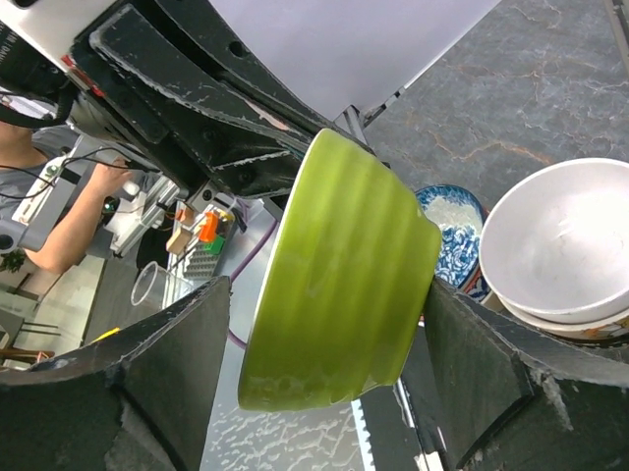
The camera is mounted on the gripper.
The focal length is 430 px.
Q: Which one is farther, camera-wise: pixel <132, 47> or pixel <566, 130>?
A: pixel <566, 130>
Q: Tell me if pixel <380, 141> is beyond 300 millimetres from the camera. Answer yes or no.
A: Yes.
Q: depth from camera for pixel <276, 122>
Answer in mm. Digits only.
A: 184
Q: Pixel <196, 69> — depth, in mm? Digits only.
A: 182
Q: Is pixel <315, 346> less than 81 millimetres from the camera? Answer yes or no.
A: No.
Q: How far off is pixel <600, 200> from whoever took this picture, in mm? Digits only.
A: 277
